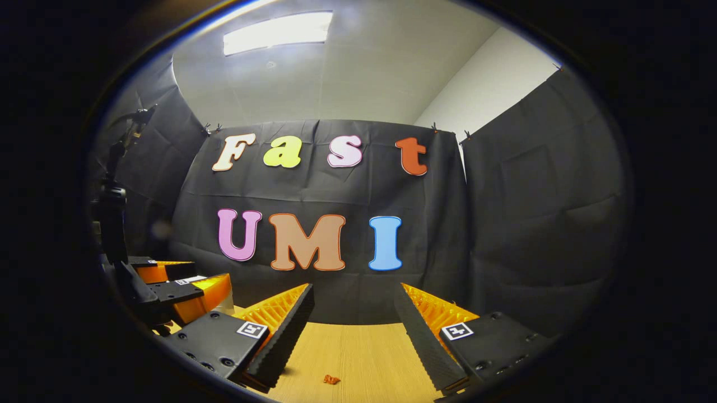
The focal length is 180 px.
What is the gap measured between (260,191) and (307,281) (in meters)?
0.55

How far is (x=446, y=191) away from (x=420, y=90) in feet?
6.54

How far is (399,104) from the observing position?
2.09 m

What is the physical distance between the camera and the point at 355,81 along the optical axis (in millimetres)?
1701

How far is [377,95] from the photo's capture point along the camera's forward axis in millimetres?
1958

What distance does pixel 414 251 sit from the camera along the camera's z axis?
0.82 meters

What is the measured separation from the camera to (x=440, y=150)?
0.99 m

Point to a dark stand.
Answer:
[112, 218]

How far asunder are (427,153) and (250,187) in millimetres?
1033

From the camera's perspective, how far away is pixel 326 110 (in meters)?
2.25

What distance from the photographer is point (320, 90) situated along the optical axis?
1.83m

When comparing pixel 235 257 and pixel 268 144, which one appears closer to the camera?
pixel 235 257

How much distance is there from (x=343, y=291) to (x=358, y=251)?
222mm

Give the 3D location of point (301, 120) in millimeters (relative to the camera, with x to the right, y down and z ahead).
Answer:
(-354, -765, 1058)

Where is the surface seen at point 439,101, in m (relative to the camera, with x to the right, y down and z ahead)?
(1.096, -1.700, 1.718)

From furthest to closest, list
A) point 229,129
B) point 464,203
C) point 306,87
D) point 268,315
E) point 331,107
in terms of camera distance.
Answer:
point 331,107 > point 306,87 > point 229,129 > point 464,203 > point 268,315

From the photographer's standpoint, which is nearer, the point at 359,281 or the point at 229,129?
the point at 359,281

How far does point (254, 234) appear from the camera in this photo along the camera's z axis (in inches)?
31.00
